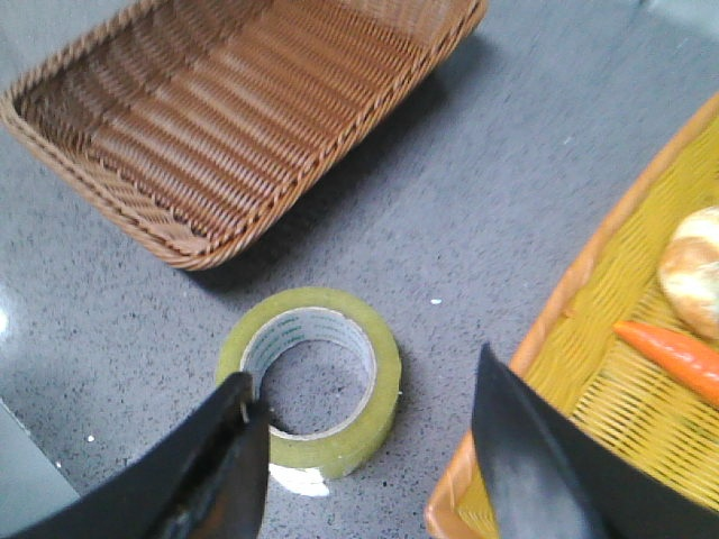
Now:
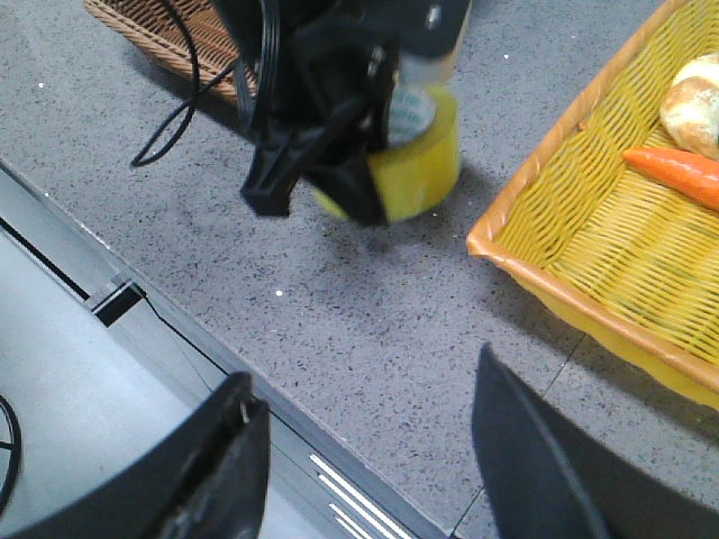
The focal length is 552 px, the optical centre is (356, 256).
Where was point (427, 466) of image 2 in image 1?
out of view
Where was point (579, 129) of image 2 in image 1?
[563, 317]
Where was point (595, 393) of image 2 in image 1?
out of view
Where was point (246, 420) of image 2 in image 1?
on the gripper
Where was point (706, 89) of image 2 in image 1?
[712, 260]
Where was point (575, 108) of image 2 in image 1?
[560, 293]
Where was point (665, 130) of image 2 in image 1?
[663, 290]
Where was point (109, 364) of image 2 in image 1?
hidden
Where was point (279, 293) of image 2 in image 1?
hidden
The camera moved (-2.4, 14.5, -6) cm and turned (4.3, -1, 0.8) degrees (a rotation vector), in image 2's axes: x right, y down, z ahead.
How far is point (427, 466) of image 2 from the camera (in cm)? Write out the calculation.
Same point in image 1: out of view, so can't triangulate
Depth by eye ≈ 31.2 cm
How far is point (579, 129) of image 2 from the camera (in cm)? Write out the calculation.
Same point in image 1: (563, 317)
Lens distortion: small
Corrected for the turn = (563, 317) rotated by (-4.3, 1, -0.8) degrees = (578, 357)
Shift in y = 357 − 129 = 228 px
Pixels from centre = 357 − 256 = 101 px
Depth = (focal length × move down − pixels from centre × move ahead) / shift = (552 × 14.5 − 101 × (-6)) / 228 = (8004 − (-606)) / 228 = 8610 / 228 = 37.8 cm
